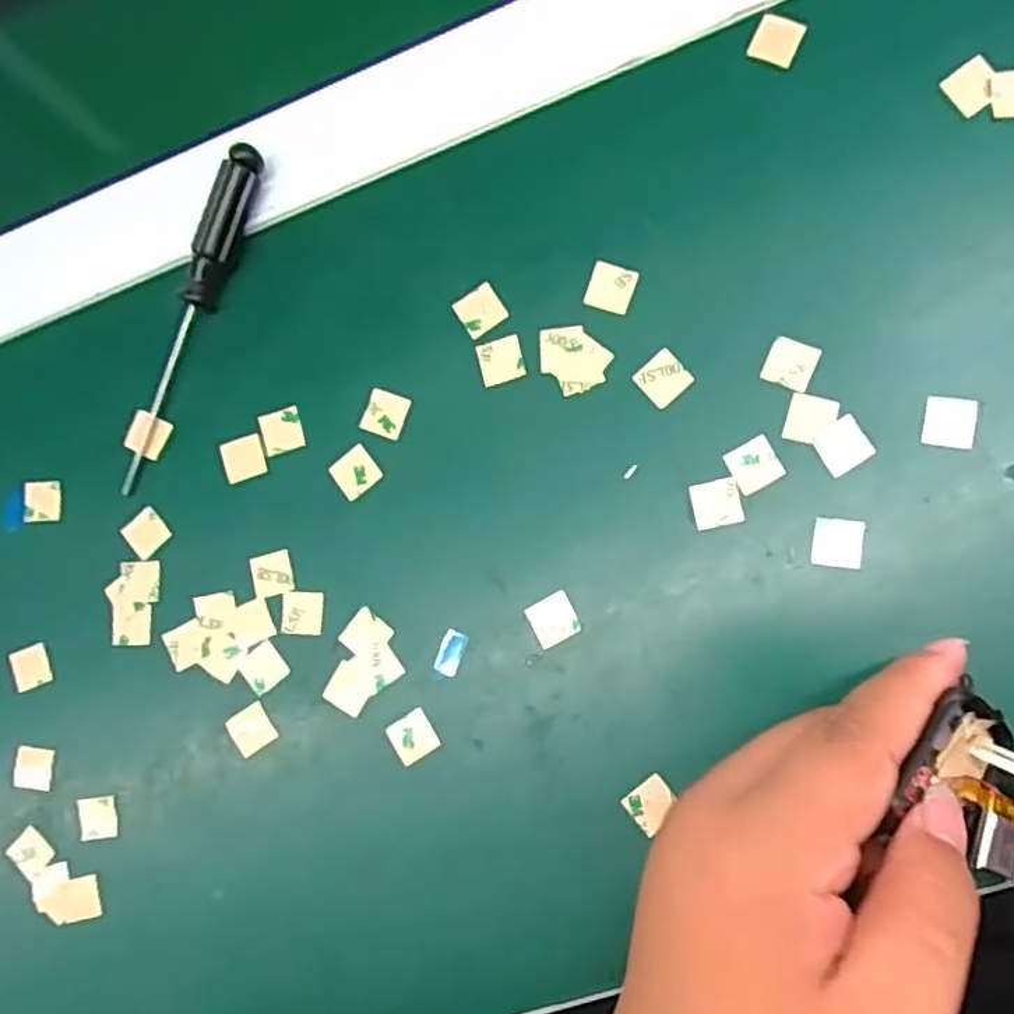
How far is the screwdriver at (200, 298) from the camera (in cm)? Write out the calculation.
Edge pixels: (240, 143), (134, 489)
True size parallel to the image plane ≈ 13.2 cm
Size in the image = √((240 − 134)² + (489 − 143)²) = 362 px
Focal length ≈ 780 px
Distance = focal length × true size ÷ size in the image = 780 × 13.2 ÷ 362 = 28.4 cm
